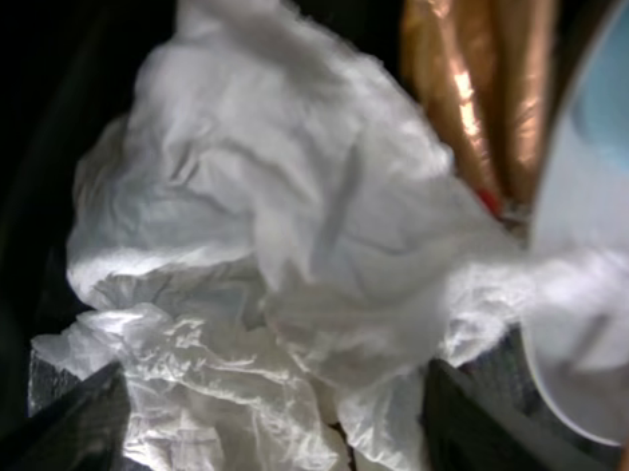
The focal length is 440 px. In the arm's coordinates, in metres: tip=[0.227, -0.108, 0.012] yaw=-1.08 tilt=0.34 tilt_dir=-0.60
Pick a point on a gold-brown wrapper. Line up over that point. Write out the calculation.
Gold-brown wrapper: pixel (473, 82)
Going straight down, the gripper lands at: (272, 378)
Error right in the picture ≈ 0.049 m
Error up in the picture ≈ 0.064 m
Picture right, in the arm's axes = (cos(yaw), sin(yaw)) = (cos(-1.08), sin(-1.08)) = (0.471, -0.882)
Picture up, in the arm's axes = (-sin(yaw), cos(yaw)) = (0.882, 0.471)
Move = error right × picture right + error up × picture up = 0.049 × (0.471, -0.882) + 0.064 × (0.882, 0.471) = (0.080, -0.013) m
Target = tip + move = (0.227, -0.108) + (0.080, -0.013) = (0.307, -0.121) m
Distance to move = √(0.080² + (-0.013)²) = 0.081 m
Lined up to begin with (within 0.02 m)? 0.081 ≥ 0.02, so no
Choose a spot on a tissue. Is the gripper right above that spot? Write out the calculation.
Tissue: pixel (266, 244)
Going straight down, the gripper lands at: (272, 378)
Error right in the picture ≈ 0.001 m
Error up in the picture ≈ 0.028 m
Picture right, in the arm's axes = (cos(yaw), sin(yaw)) = (cos(-1.08), sin(-1.08)) = (0.471, -0.882)
Picture up, in the arm's axes = (-sin(yaw), cos(yaw)) = (0.882, 0.471)
Move = error right × picture right + error up × picture up = 0.001 × (0.471, -0.882) + 0.028 × (0.882, 0.471) = (0.025, 0.012) m
Target = tip + move = (0.227, -0.108) + (0.025, 0.012) = (0.252, -0.096) m
Distance to move = √(0.025² + 0.012²) = 0.028 m
Lined up (within 0.02 m)? 0.028 ≥ 0.02, so no
